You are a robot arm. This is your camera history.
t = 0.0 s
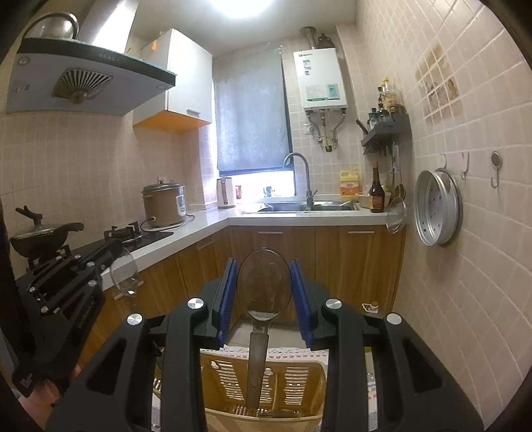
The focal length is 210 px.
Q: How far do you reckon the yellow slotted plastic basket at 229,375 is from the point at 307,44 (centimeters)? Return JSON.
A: {"answer_cm": 205.9}
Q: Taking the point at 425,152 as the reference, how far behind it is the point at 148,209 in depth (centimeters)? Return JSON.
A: {"answer_cm": 45.1}
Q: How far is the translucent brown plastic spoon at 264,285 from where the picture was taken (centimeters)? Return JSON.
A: {"answer_cm": 11.1}
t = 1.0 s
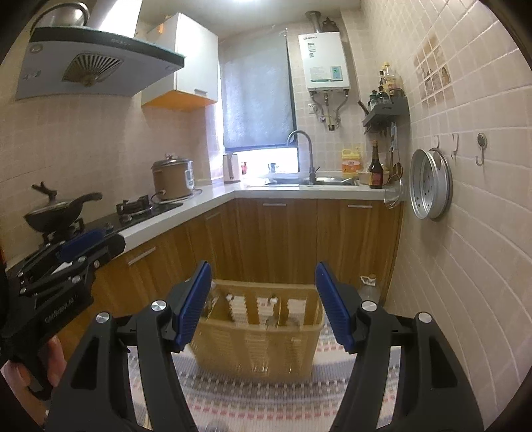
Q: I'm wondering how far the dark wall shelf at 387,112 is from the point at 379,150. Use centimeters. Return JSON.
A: {"answer_cm": 29.1}
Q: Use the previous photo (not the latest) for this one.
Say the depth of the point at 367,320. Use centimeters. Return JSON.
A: {"answer_cm": 7.2}
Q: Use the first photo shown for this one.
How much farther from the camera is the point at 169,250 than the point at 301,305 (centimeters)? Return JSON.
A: {"answer_cm": 67.6}
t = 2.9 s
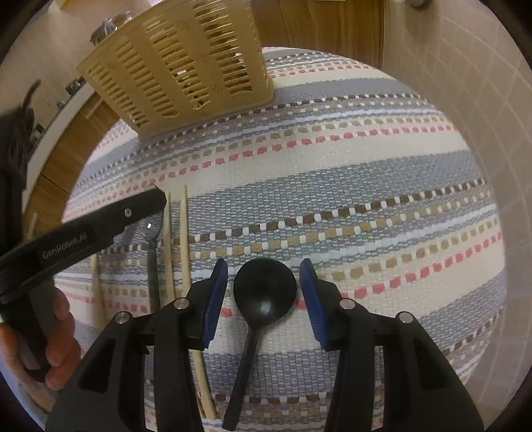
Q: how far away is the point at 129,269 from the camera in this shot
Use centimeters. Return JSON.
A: {"answer_cm": 15.6}
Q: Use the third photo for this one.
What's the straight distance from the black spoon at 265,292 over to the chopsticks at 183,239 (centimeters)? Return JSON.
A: {"answer_cm": 8.2}
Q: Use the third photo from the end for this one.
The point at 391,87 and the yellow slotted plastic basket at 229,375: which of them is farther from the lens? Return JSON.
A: {"answer": "point at 391,87"}
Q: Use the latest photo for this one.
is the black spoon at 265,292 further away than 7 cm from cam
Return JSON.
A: {"answer": true}
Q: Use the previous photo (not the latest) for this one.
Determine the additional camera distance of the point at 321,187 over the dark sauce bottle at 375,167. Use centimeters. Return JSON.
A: {"answer_cm": 17.5}
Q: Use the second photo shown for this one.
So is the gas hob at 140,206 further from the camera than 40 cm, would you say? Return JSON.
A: {"answer": true}
